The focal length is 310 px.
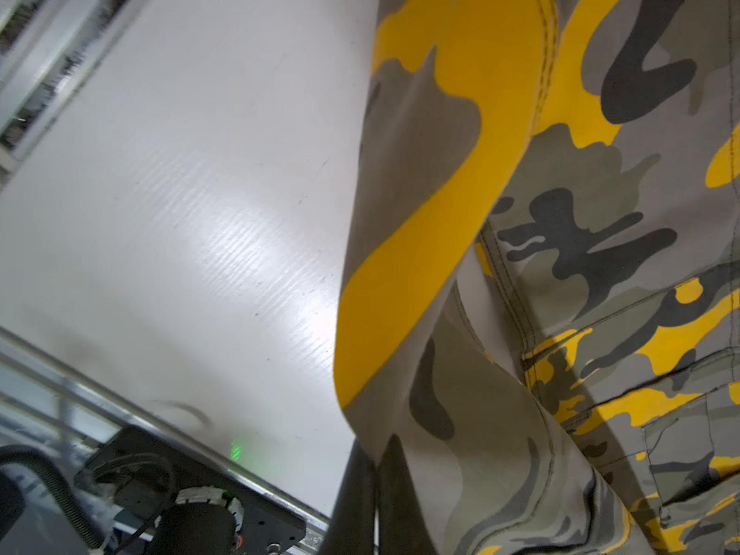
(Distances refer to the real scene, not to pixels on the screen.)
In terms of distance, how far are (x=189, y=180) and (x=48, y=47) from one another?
0.302 ft

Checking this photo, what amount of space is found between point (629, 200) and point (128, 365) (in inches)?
14.23

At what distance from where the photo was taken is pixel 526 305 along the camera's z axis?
8.99 inches

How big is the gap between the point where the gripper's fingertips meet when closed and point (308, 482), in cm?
25.4

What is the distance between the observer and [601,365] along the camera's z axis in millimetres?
257

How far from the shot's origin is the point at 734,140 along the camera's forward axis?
18.2 cm

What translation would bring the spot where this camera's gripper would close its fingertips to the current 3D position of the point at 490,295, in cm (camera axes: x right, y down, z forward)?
(8.9, -3.8, 13.5)

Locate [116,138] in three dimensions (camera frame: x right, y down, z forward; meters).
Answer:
(-0.137, -0.070, 0.170)

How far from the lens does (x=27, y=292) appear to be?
19.9 centimetres

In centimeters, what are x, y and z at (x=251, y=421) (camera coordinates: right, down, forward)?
(-9.9, 11.3, 26.2)

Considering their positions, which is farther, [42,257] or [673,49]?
[42,257]

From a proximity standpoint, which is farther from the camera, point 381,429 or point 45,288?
point 45,288

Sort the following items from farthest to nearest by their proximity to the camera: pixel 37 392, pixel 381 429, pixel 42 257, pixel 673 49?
1. pixel 37 392
2. pixel 42 257
3. pixel 673 49
4. pixel 381 429

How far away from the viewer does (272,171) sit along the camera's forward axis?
0.185 metres

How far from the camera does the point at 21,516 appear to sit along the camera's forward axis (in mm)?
264

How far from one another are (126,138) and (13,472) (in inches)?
10.44

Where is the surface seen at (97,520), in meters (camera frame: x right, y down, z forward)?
(-0.238, 0.199, 0.276)

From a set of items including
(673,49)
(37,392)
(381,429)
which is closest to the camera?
(381,429)

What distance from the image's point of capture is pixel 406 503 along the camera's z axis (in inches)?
2.61

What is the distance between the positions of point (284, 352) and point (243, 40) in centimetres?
18.4

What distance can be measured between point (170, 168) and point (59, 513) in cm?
30.1

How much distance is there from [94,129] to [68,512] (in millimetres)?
281

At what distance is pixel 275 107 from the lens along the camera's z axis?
0.172m

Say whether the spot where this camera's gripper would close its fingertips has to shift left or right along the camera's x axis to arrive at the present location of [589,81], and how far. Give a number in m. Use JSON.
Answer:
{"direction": "right", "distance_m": 0.118}

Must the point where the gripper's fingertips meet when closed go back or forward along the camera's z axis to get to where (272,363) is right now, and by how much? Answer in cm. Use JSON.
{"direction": "forward", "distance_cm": 14.6}

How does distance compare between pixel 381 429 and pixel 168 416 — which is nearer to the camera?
pixel 381 429

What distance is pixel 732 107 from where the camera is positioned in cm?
17.4
